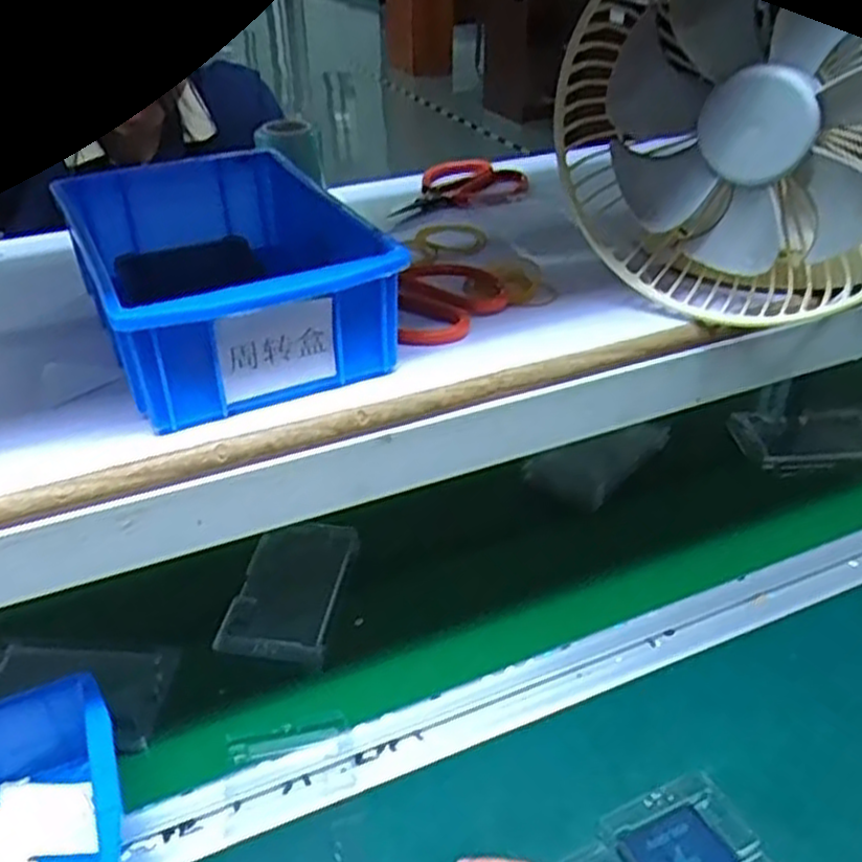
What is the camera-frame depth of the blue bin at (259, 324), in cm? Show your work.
Edges: (102, 325), (401, 244)
Physical size across the view: about 16.5 cm
Size in the image = sqrt((401 - 102)^2 + (325 - 244)^2) = 310 px
Focal length: about 820 px
Depth = focal length * physical size / size in the image = 820 * 16.5 / 310 = 43.6 cm
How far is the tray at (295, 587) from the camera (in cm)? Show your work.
Edges: (313, 522), (270, 661)
Physical size across the view: about 10.4 cm
Size in the image = sqrt((313 - 270)^2 + (661 - 522)^2) = 145 px
Depth = focal length * physical size / size in the image = 820 * 10.4 / 145 = 58.8 cm
